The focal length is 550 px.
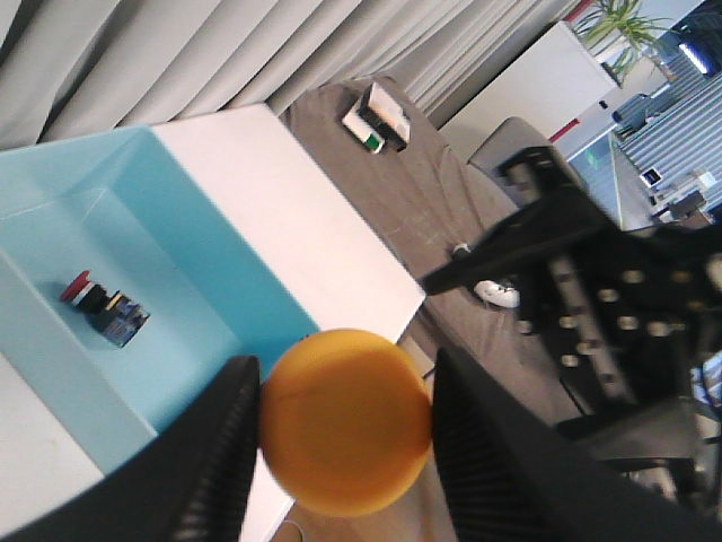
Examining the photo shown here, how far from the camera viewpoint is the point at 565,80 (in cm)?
229.2

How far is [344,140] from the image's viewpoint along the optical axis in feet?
3.975

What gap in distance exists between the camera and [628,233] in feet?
0.762

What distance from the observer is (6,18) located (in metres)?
0.397

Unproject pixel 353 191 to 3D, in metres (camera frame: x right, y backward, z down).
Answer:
(-0.015, -1.105, -0.110)

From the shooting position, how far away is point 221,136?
89.7cm

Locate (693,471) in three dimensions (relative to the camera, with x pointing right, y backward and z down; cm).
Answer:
(11.9, -19.9, 8.0)

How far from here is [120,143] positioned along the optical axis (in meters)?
0.611

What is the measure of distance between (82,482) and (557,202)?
453 millimetres

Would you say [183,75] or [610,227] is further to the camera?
[183,75]

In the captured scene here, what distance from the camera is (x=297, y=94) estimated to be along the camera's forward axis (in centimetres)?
107.7

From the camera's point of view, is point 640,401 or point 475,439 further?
point 640,401

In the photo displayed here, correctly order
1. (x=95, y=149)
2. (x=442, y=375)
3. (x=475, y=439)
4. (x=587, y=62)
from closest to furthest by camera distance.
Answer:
1. (x=475, y=439)
2. (x=442, y=375)
3. (x=95, y=149)
4. (x=587, y=62)

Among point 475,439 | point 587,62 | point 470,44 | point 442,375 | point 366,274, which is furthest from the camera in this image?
point 587,62

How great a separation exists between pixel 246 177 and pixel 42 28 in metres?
0.439

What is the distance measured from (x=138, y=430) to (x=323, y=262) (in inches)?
19.26

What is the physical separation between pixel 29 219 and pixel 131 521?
1.937ft

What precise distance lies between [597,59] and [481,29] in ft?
2.583

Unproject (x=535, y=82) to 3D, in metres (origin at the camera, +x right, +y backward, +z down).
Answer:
(0.731, -2.335, -0.685)

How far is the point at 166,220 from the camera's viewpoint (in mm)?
653

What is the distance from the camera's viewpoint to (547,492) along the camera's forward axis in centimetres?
6.9
